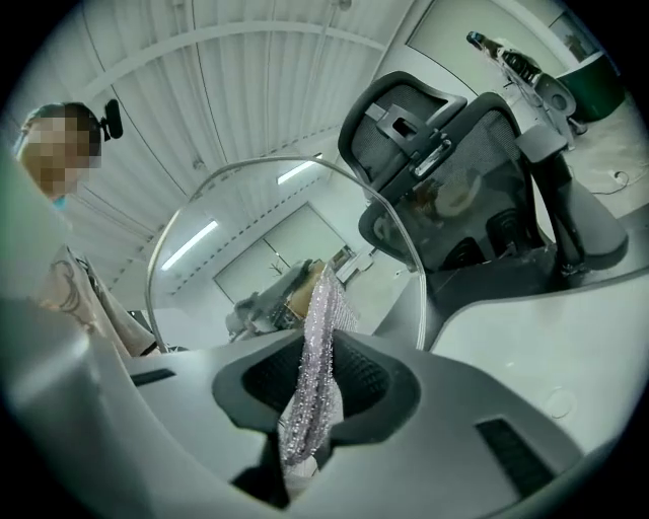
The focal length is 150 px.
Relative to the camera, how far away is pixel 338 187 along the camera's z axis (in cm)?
445.6

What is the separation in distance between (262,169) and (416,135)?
8.728 feet

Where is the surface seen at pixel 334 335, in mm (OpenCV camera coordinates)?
(8, 54, 97)

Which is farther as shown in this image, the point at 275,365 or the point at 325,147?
the point at 325,147

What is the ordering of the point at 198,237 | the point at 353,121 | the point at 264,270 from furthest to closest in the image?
the point at 264,270
the point at 198,237
the point at 353,121

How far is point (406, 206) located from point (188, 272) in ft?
14.157

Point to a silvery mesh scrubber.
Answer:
[316, 351]

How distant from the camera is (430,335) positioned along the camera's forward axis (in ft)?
0.761

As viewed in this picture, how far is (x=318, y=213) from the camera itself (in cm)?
442.0

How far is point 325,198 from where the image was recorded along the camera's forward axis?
14.863 feet

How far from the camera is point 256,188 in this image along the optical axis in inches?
110.34

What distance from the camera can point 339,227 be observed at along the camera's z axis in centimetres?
446.3

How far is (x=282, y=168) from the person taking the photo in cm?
286.8

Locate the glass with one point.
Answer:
(242, 228)

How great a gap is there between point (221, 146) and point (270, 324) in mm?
2342

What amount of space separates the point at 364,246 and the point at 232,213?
3588 millimetres

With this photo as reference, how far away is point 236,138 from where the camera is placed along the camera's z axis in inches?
61.76

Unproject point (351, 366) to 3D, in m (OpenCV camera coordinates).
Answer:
(0.017, 0.066, 0.079)

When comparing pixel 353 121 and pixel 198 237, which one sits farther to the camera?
pixel 198 237
